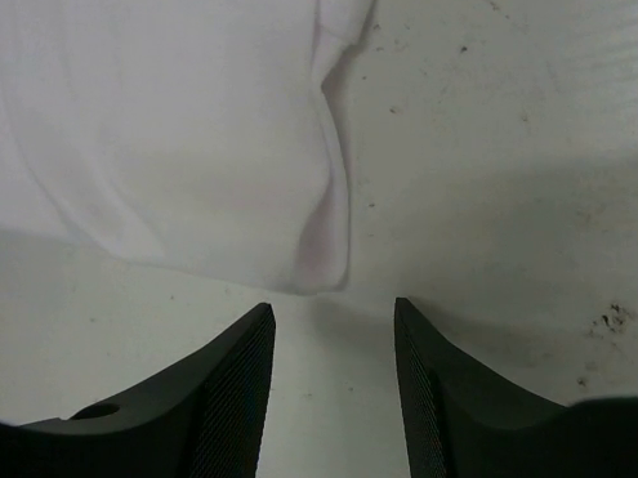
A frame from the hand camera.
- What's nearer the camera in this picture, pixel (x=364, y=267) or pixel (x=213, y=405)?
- Pixel (x=213, y=405).
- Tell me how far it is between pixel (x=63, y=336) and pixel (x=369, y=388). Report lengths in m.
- 0.202 m.
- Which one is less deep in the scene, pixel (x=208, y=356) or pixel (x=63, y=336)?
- Pixel (x=208, y=356).
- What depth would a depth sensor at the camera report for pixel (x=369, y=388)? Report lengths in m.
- 0.161 m.
